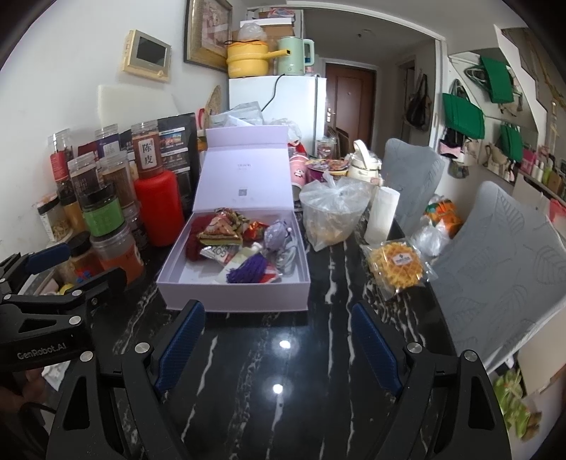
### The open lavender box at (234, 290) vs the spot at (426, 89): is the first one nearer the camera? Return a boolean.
true

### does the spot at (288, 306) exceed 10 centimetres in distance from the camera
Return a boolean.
true

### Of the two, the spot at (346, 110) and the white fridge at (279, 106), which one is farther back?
The more distant is the spot at (346, 110).

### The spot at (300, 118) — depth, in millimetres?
Its depth is about 988 millimetres.

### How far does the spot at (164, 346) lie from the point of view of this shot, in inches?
Its depth is about 2.9 inches.

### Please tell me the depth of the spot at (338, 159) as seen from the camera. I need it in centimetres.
Around 94.3 centimetres.

